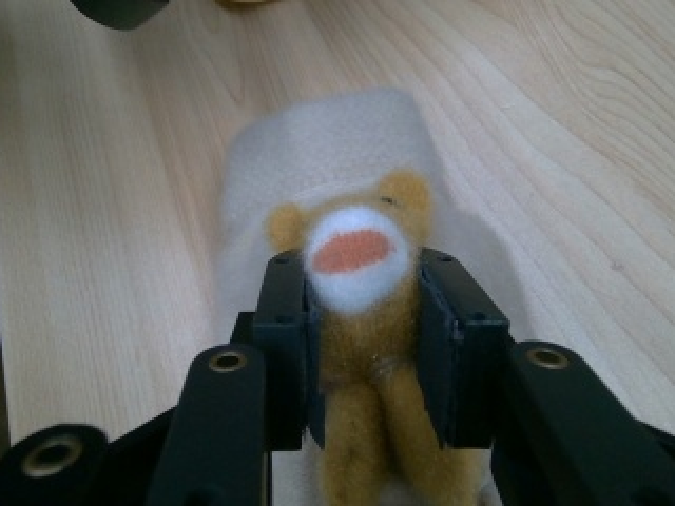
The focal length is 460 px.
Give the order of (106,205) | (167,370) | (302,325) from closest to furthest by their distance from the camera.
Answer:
(302,325)
(167,370)
(106,205)

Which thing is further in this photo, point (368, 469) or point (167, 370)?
point (167, 370)

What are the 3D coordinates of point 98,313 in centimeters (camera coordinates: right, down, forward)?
(-9.3, 2.3, 17.4)

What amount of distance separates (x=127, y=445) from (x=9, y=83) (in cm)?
23.4

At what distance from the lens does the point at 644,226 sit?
177 mm

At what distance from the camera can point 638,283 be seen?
16.9cm

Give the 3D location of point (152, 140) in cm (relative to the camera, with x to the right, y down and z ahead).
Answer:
(-8.3, -5.1, 20.2)

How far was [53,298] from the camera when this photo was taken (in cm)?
17.7

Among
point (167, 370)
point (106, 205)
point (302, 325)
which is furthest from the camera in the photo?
point (106, 205)

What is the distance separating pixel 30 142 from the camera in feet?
0.673

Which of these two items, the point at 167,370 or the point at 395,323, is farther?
the point at 167,370

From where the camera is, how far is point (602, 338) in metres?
0.163

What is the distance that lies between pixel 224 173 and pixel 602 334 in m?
0.156

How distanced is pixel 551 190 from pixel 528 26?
86 millimetres

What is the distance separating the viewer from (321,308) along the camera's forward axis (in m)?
0.094

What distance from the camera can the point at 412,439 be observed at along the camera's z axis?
0.094 meters

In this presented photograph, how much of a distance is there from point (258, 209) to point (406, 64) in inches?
3.99

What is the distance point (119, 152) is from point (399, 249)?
158mm

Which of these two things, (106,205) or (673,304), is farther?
(106,205)

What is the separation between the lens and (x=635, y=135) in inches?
7.50

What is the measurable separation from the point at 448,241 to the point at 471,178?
33 millimetres

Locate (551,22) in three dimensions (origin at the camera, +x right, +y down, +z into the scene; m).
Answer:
(0.099, -0.107, 0.214)

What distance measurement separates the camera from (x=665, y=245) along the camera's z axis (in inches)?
6.84
